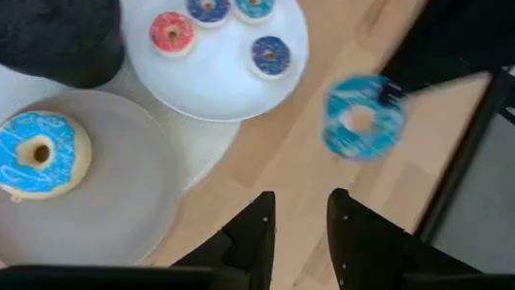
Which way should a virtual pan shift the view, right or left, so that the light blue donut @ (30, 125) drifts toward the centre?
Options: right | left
left
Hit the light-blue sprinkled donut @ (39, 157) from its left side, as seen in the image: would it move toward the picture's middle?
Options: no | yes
yes
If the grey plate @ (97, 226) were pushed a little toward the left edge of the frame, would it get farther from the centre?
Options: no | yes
yes
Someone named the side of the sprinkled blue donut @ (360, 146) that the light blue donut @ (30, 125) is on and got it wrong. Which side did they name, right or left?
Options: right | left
right
